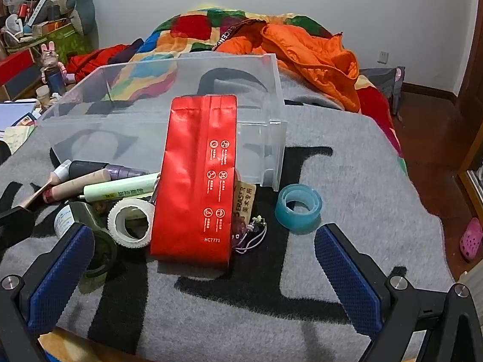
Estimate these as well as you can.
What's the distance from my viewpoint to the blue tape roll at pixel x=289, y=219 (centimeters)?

In camera coordinates, the blue tape roll at pixel x=289, y=219 has a depth of 20.1 centimeters.

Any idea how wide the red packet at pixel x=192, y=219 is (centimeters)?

The true width of the red packet at pixel x=192, y=219 is 5.3 centimeters.

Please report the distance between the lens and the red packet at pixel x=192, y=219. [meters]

From the viewpoint of this photo, the red packet at pixel x=192, y=219 is 0.174 meters away.

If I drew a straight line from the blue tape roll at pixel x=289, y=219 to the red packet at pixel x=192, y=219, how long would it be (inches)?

Measured point to point, the blue tape roll at pixel x=289, y=219 and the red packet at pixel x=192, y=219 are 3.2 inches apart.

